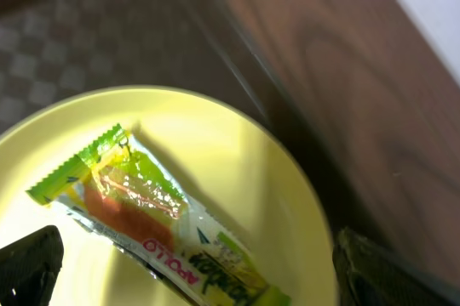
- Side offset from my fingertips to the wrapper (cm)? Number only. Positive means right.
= -3.9
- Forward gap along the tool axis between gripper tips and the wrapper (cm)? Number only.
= 4.1
